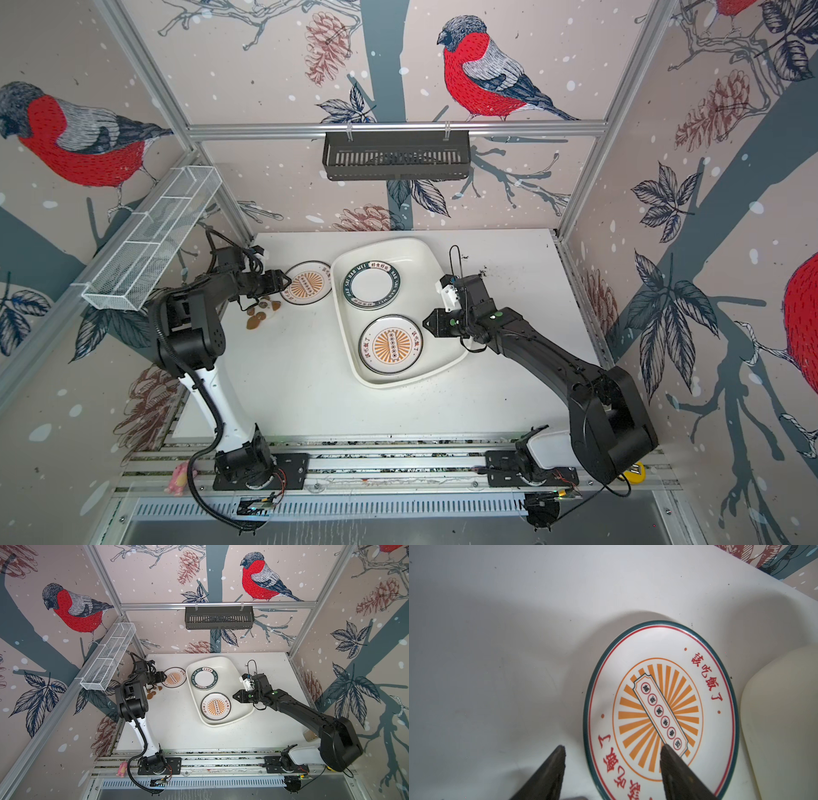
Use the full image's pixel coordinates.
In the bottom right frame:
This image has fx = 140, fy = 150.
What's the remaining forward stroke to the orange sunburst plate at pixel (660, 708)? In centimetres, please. 5.3 centimeters
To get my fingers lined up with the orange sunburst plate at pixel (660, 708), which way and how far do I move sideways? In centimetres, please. right 5.1 centimeters
